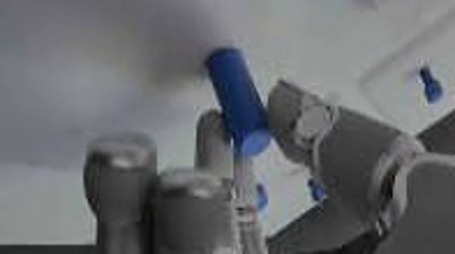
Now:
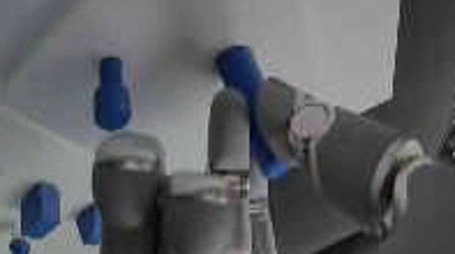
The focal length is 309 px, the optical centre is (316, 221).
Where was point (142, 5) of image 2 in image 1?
[444, 42]
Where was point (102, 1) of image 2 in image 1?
[431, 42]
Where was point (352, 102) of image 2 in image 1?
out of view
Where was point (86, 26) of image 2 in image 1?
[420, 53]
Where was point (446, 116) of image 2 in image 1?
out of view
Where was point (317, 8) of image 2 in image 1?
out of view
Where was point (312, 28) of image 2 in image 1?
out of view
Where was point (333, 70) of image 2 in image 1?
out of view
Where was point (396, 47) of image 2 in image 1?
out of view
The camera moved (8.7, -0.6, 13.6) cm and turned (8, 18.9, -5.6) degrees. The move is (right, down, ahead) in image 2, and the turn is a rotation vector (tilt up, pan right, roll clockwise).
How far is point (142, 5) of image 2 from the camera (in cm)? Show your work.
Same point in image 1: (444, 42)
Lens distortion: too large to triangulate
Estimated depth ≈ 8.4 cm
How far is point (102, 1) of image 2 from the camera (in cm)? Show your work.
Same point in image 1: (431, 42)
Lens distortion: too large to triangulate
Estimated depth ≈ 7.5 cm
